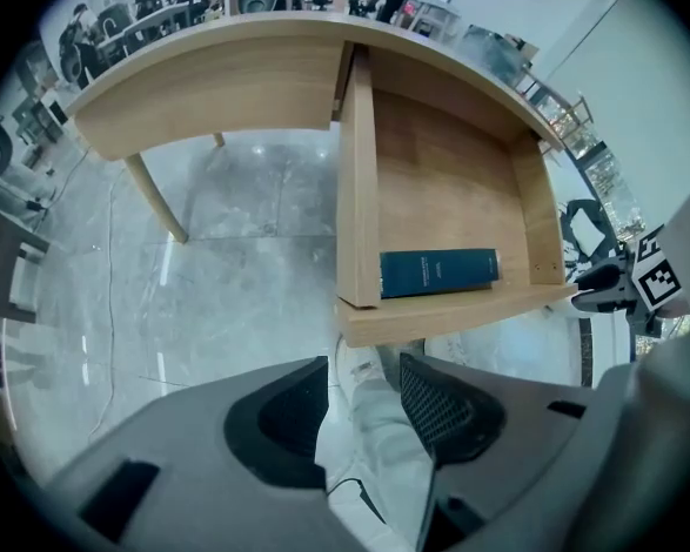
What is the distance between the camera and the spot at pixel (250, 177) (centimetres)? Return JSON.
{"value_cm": 50.7}
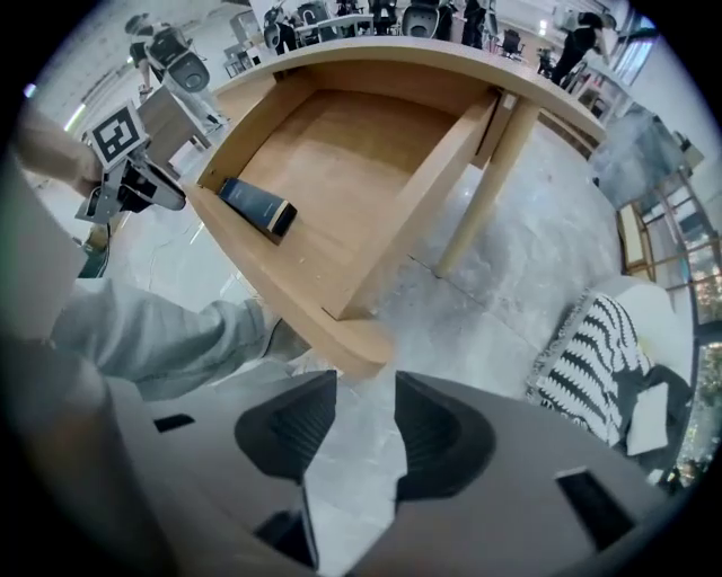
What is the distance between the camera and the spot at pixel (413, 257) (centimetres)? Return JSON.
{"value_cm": 48.5}
